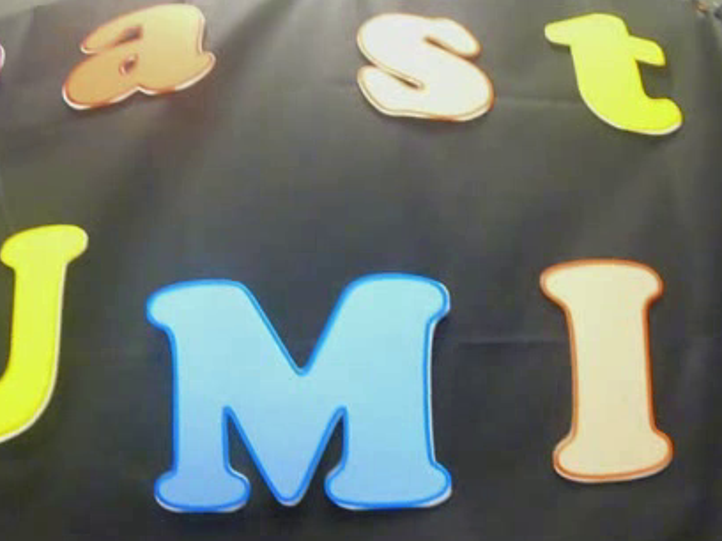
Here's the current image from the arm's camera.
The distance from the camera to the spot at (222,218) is 632 mm.
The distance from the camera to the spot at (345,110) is 681 mm.
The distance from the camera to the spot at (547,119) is 690 mm.
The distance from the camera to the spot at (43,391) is 560 mm.
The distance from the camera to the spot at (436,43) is 728 mm.
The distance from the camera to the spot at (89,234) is 625 mm.
